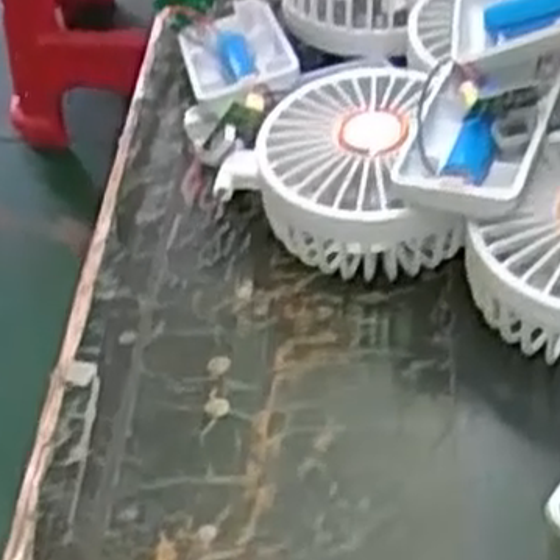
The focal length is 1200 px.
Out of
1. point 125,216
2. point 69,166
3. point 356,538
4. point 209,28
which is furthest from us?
point 69,166

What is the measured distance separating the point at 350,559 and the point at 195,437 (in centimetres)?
7.4

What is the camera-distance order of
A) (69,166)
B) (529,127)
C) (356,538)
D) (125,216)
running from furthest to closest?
(69,166) > (125,216) > (529,127) > (356,538)

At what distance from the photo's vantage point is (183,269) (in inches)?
18.74

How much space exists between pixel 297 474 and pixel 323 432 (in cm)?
1.9

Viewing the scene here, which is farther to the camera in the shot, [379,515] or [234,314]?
[234,314]

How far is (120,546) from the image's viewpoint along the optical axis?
15.15 inches

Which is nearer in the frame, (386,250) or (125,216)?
(386,250)

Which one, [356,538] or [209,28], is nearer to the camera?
[356,538]

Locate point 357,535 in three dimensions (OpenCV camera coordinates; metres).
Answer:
(0.024, 0.080, 0.376)

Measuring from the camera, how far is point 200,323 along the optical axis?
1.486 feet

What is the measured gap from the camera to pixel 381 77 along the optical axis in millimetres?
484

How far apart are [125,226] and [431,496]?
0.182 metres

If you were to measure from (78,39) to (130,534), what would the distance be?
128.8 centimetres

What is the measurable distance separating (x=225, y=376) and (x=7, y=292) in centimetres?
127.2

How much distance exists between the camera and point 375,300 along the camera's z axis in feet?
1.479

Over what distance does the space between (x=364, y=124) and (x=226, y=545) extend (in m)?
0.169

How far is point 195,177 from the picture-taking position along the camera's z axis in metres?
0.520

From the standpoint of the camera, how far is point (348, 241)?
0.433m

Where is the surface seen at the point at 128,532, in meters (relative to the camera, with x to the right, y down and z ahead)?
(-0.049, 0.082, 0.389)

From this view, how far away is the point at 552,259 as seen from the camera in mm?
404

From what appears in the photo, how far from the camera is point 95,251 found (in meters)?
0.488

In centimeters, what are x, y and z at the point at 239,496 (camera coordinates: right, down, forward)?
(-1.3, 7.1, 39.5)
